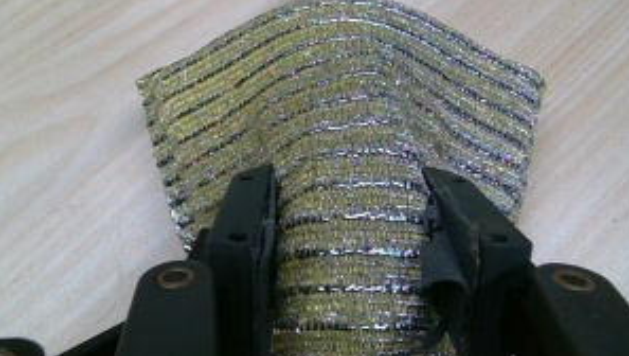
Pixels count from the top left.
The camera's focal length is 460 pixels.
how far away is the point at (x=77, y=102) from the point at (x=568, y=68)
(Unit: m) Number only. 0.170
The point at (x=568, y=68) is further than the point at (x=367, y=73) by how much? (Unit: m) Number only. 0.053
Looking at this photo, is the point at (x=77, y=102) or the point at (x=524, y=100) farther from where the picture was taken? point at (x=77, y=102)
